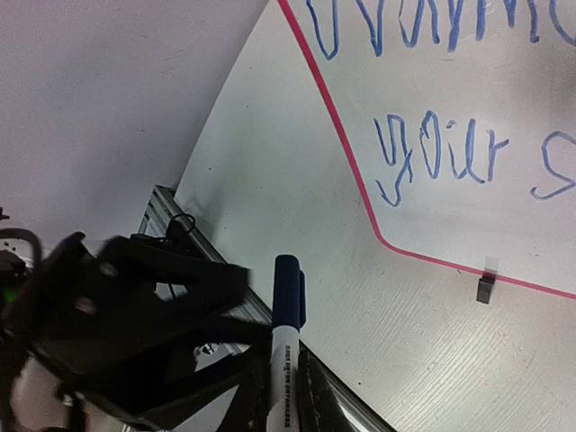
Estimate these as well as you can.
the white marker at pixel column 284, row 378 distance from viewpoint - 87 millimetres
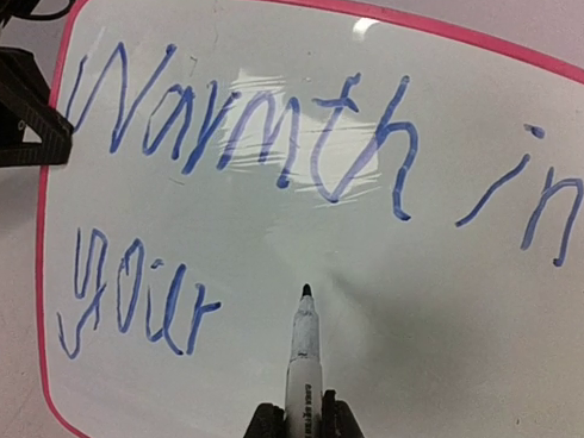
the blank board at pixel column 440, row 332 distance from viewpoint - 152 millimetres
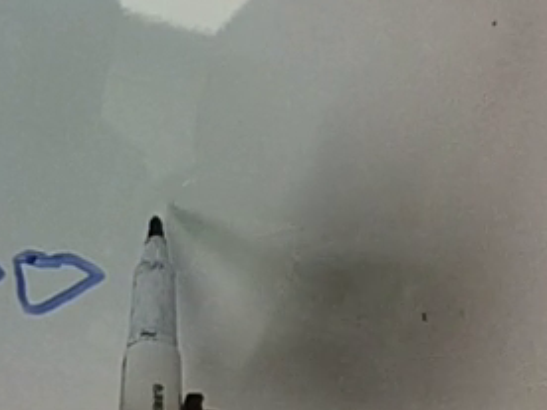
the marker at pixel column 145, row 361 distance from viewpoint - 109 millimetres
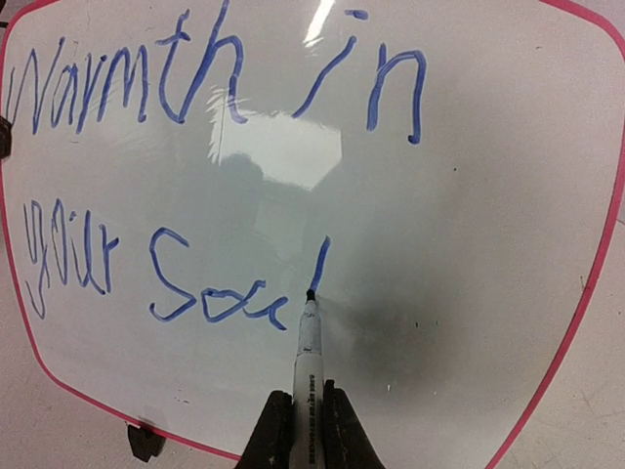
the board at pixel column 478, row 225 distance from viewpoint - 118 millimetres
